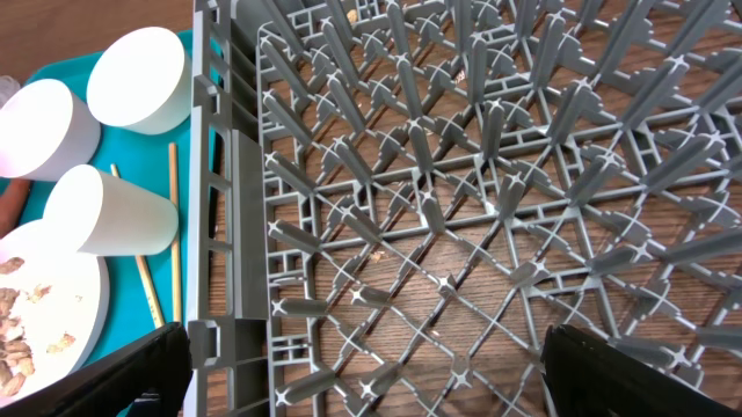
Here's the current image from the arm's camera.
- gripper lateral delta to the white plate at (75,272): 30 centimetres left
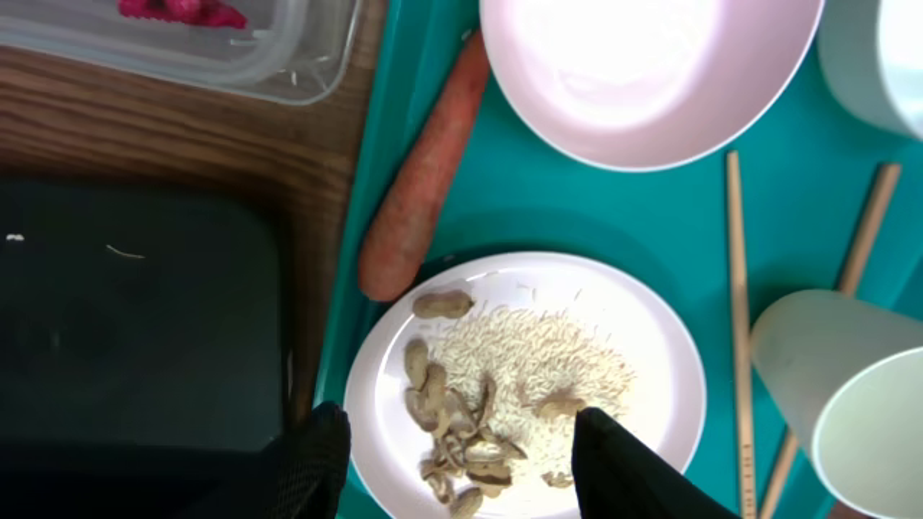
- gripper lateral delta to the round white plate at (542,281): 4 centimetres right
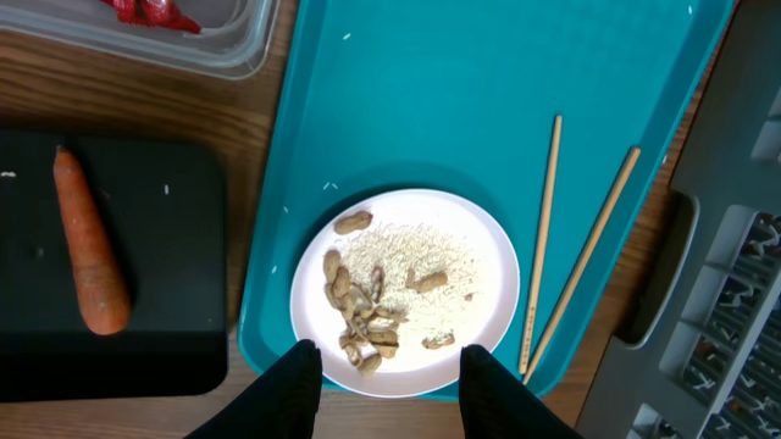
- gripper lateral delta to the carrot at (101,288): 19 centimetres left
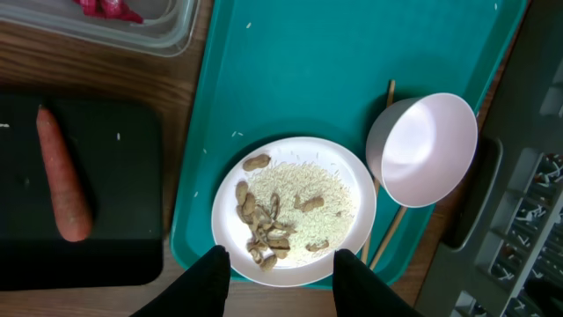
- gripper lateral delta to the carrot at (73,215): 19 centimetres left
